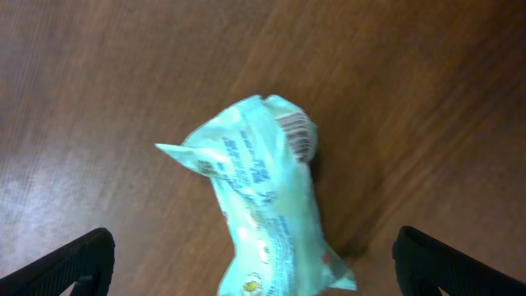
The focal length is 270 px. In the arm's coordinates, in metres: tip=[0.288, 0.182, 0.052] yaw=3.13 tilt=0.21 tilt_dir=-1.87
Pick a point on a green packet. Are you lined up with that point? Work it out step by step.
Green packet: pixel (251, 149)
Where the gripper would land: (258, 214)
Error right in the image ≈ -0.003 m
Error up in the image ≈ 0.027 m
Image right, in the arm's axes = (cos(yaw), sin(yaw)) = (cos(3.13), sin(3.13)) = (-1.000, 0.012)
Image up, in the arm's axes = (-sin(yaw), cos(yaw)) = (-0.012, -1.000)
Move = error right × image right + error up × image up = -0.003 × (-1.000, 0.012) + 0.027 × (-0.012, -1.000) = (0.003, -0.027) m
Goal = tip + move = (0.288, 0.182) + (0.003, -0.027) = (0.291, 0.155) m
Distance to move = √(0.003² + (-0.027)²) = 0.027 m
Lined up (within 0.02 m)? 0.027 ≥ 0.02, so no
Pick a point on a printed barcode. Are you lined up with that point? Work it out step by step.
Printed barcode: pixel (294, 122)
Where the gripper would land: (258, 214)
Error right in the image ≈ 0.018 m
Error up in the image ≈ 0.037 m
Image right, in the arm's axes = (cos(yaw), sin(yaw)) = (cos(3.13), sin(3.13)) = (-1.000, 0.012)
Image up, in the arm's axes = (-sin(yaw), cos(yaw)) = (-0.012, -1.000)
Move = error right × image right + error up × image up = 0.018 × (-1.000, 0.012) + 0.037 × (-0.012, -1.000) = (-0.018, -0.037) m
Goal = tip + move = (0.288, 0.182) + (-0.018, -0.037) = (0.270, 0.145) m
Distance to move = √((-0.018)² + (-0.037)²) = 0.041 m
Lined up (within 0.02 m)? 0.041 ≥ 0.02, so no
